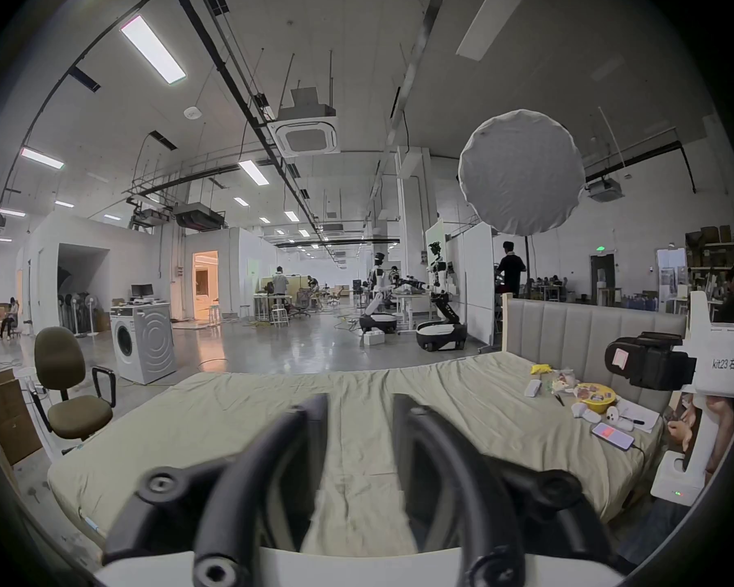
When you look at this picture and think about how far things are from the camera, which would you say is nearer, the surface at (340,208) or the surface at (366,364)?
The surface at (366,364)
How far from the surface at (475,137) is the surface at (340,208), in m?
8.06m
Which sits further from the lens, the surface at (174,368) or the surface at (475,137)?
The surface at (174,368)
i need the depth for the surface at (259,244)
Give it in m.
7.52m
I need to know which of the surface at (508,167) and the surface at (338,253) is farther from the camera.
The surface at (338,253)
